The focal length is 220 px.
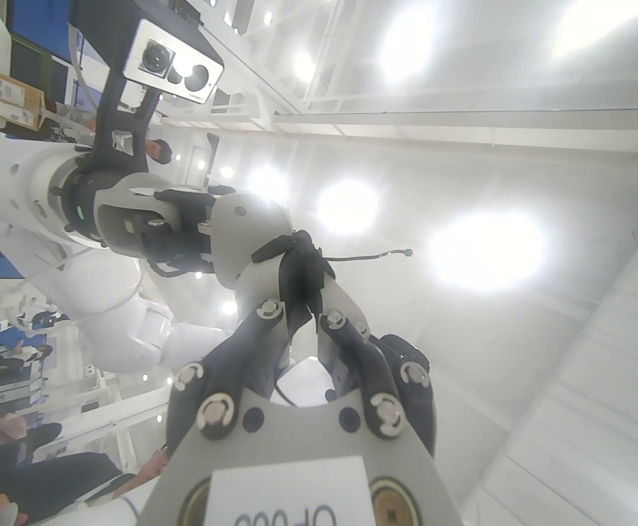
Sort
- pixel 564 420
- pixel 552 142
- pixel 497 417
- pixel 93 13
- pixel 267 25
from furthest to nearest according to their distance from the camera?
pixel 267 25
pixel 497 417
pixel 564 420
pixel 552 142
pixel 93 13

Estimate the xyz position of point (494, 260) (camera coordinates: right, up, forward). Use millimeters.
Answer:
(3213, 10, 3804)

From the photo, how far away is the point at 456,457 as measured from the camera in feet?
14.273

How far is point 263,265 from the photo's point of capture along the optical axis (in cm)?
11.1

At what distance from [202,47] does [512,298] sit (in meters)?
5.217

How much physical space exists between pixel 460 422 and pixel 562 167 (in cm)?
466.9

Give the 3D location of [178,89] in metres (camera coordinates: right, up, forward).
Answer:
(-0.082, 0.110, 0.142)

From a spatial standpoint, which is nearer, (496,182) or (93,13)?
(93,13)

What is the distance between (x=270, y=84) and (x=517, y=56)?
13.338ft

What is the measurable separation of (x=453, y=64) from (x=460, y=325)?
14.084ft

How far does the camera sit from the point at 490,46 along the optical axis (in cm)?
306.1

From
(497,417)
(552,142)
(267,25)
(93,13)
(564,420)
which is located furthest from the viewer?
(267,25)

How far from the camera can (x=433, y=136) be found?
12.670 feet

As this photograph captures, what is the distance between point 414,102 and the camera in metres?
3.763

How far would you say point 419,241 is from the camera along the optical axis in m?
4.191

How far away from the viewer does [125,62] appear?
0.111 metres

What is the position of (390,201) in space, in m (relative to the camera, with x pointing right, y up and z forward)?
(1.622, 1.168, 4.330)

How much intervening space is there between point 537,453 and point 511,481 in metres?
0.830

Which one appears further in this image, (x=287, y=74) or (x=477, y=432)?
(x=287, y=74)

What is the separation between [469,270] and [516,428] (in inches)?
114.77

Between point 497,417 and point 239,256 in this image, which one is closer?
point 239,256

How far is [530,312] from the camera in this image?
3.761 m

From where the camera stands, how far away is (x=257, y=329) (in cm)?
8.6
